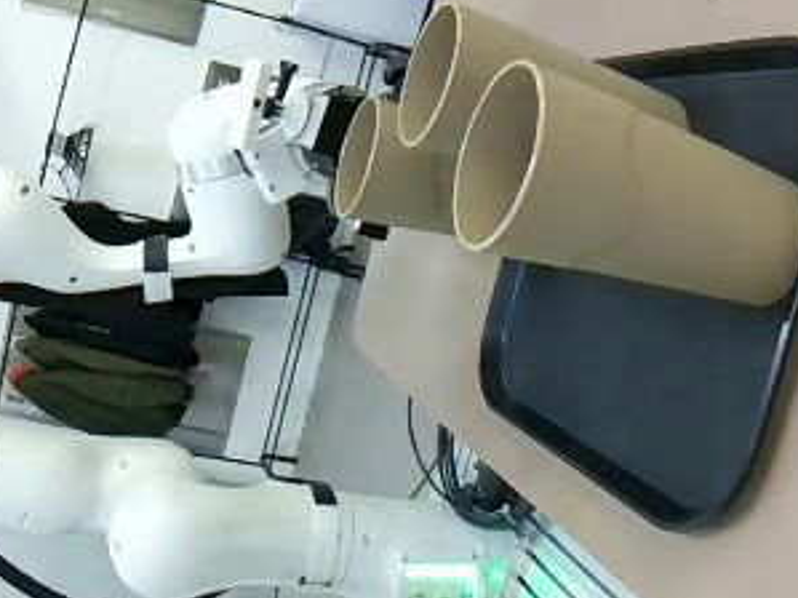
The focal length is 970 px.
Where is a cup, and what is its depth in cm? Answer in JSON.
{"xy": [575, 180], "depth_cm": 38.2}
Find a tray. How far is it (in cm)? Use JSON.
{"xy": [647, 383], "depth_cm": 55.2}
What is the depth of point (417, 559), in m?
0.976
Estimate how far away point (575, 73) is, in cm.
53.2
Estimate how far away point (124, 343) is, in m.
3.881
